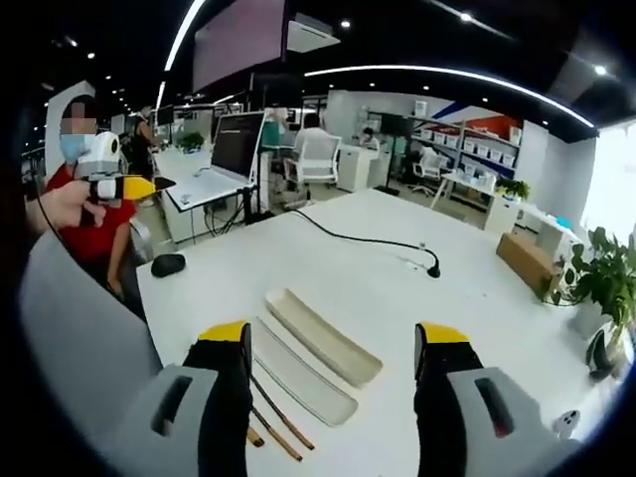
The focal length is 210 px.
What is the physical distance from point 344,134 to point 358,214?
5267 mm

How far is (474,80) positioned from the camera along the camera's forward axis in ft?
10.11

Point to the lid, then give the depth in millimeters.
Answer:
(321, 336), 324 millimeters

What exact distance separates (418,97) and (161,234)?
22.491 feet

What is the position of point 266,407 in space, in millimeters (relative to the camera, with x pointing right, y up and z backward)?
(-83, -238, -201)

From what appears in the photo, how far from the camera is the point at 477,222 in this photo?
3.11m

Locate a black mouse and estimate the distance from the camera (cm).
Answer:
[167, 264], 39.1 cm

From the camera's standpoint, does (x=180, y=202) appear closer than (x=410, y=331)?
No

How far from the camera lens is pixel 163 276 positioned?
1.251 ft

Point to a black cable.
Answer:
(370, 241)

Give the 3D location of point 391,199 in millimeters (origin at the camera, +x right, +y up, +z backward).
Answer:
(338, 180, -1093)

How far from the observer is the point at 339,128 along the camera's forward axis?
5.45m

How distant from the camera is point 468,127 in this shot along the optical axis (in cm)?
418.5

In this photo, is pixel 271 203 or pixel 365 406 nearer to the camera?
pixel 365 406

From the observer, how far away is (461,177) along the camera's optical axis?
2.79 m

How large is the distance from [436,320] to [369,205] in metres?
0.67

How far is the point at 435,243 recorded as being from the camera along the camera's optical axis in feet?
2.23

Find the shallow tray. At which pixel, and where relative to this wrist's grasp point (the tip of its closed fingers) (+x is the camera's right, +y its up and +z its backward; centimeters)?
[300, 371], offset (-5.3, -15.3, -13.6)

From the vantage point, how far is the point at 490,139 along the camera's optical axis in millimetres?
3771

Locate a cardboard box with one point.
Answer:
[528, 260]

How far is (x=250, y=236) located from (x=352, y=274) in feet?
1.05

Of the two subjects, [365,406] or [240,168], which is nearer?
[365,406]
